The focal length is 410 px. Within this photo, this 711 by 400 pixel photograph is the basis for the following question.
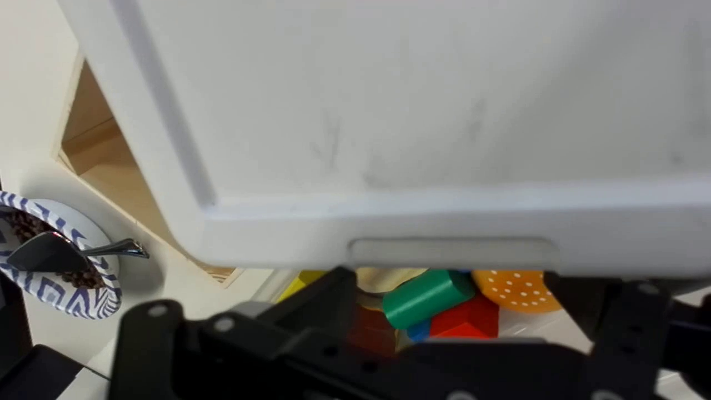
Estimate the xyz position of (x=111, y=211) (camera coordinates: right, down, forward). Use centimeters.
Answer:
(-22.1, 0.8, 36.5)

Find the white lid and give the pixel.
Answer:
[411, 128]

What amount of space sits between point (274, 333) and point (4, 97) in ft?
1.166

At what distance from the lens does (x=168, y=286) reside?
410mm

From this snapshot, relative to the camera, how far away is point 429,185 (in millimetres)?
118

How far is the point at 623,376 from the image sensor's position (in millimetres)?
75

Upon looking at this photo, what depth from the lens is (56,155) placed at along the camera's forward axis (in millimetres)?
245

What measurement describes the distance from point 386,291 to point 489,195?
0.649 feet

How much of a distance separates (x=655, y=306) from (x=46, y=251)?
446 millimetres

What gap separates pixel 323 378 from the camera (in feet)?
0.285

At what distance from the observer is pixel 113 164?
0.266m

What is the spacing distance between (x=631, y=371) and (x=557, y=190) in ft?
0.155

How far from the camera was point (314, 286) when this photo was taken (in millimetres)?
124

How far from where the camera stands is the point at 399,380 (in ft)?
0.247

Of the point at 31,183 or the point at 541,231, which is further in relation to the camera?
the point at 31,183

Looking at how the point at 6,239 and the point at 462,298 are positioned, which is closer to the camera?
the point at 462,298

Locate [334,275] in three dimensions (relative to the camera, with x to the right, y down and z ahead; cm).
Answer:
(-0.8, 2.3, 12.9)

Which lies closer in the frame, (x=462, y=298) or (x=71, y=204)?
(x=462, y=298)
